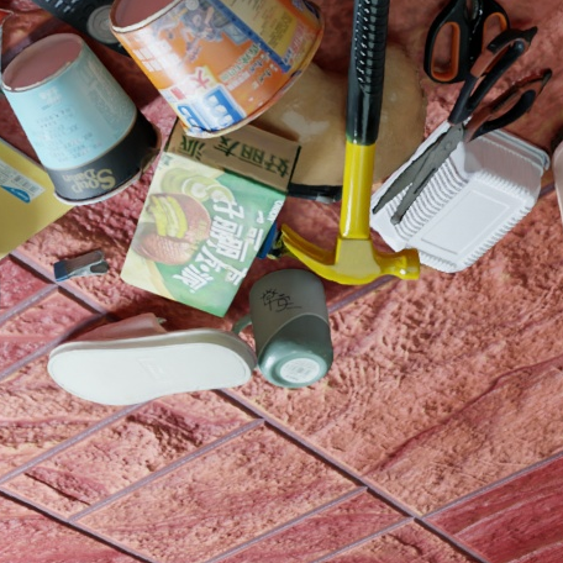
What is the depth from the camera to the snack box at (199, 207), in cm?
105.8
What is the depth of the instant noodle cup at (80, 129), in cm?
97.9
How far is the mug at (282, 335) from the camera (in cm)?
122.0
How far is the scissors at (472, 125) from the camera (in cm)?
104.9
